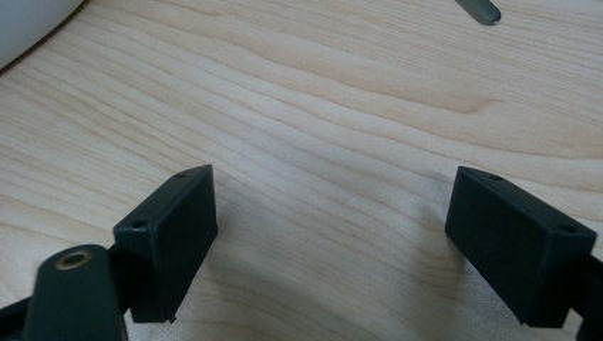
1. Which one is deeper in the image, the spot at pixel <189, 118> or the spot at pixel <259, 218>? Return JSON.
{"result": "spot at pixel <189, 118>"}
2. what's the real distance the spot at pixel <552, 77> to the spot at pixel <142, 168>
Give it in centimetres. Return JSON.
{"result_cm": 17.5}
3. Where along the depth axis is the spot at pixel <74, 147>, counting from the camera, in centimetres? Return JSON.
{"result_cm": 12.0}
